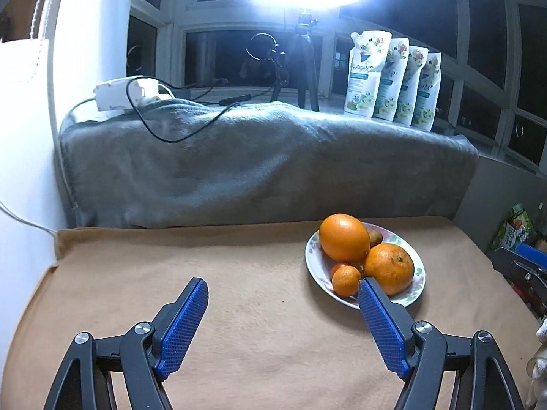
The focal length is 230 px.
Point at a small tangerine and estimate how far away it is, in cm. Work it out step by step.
Location: (346, 281)
Opposite edges: (340, 297), (350, 265)
Apparent size = sqrt((350 - 340)^2 + (297 - 265)^2) = 34 px
Physical size ≈ 3.8 cm
Depth = focal length * physical size / apparent size = 230 * 3.8 / 34 = 25.7 cm
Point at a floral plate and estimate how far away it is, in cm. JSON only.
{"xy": [418, 281], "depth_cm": 27.6}
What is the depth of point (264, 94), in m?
0.914
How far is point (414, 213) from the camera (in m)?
0.433
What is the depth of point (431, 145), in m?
0.352
